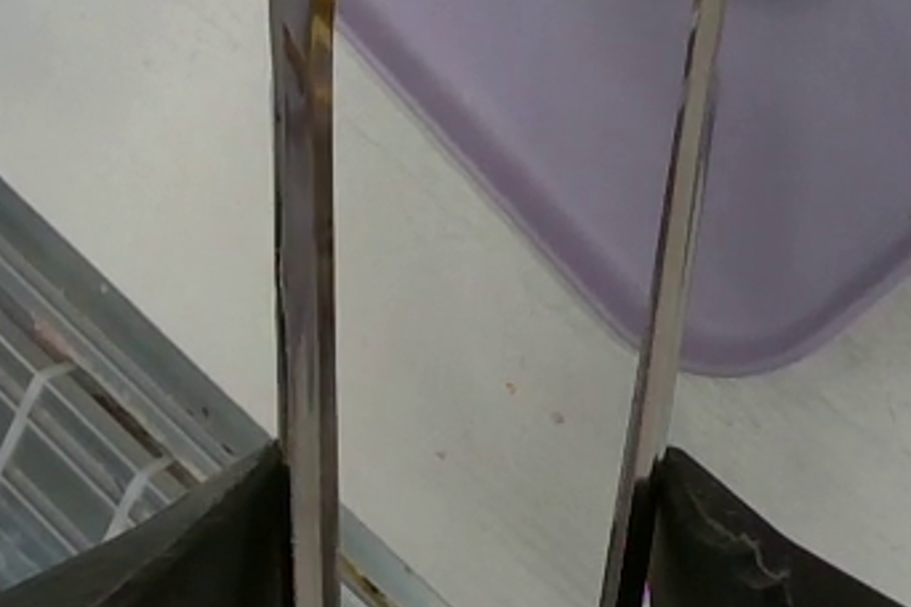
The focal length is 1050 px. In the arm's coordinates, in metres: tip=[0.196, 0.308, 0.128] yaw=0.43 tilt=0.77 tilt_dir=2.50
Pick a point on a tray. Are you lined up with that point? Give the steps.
Tray: at (907, 67)
Spot straight below the gripper: (685, 333)
Offset right in the picture ≈ 0.044 m
Offset up in the picture ≈ 0.061 m
Picture right, in the arm's axes = (cos(yaw), sin(yaw)) = (cos(0.43), sin(0.43)) = (0.909, 0.417)
Picture up, in the arm's axes = (-sin(yaw), cos(yaw)) = (-0.417, 0.909)
Move = offset right * picture right + offset up * picture up = 0.044 * (0.909, 0.417) + 0.061 * (-0.417, 0.909) = (0.015, 0.074) m
Target = tip + move = (0.196, 0.308) + (0.015, 0.074) = (0.211, 0.382) m
Length of the move = sqrt(0.015^2 + 0.074^2) = 0.076 m
Lined up (within 0.02 m)? 0.076 >= 0.02, so no
